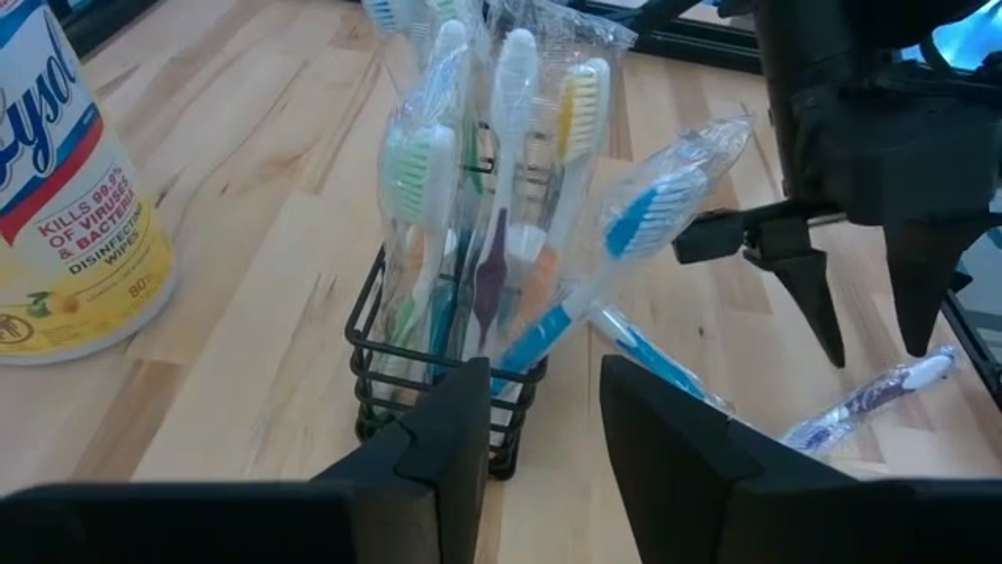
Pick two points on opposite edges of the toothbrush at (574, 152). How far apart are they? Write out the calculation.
Actual span ≈ 8.3 cm
Edge pixels: (541, 314), (594, 58)
Span in pixels = √((594 − 541)² + (314 − 58)²) = 261 px
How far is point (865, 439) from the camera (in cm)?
30.1
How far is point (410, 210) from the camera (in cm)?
16.2
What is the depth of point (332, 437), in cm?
26.0
